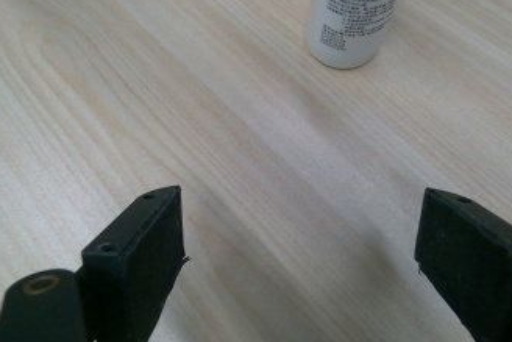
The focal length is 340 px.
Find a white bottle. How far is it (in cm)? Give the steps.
Position in the image: (350, 24)
Opposite edges: (308, 31), (384, 31)
Size in pixels = 384 - 308 = 76 px
Physical size: about 2.8 cm
Distance = focal length * physical size / size in pixels = 340 * 2.8 / 76 = 12.5 cm
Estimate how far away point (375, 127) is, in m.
0.13
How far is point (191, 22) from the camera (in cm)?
14.6
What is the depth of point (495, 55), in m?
0.14
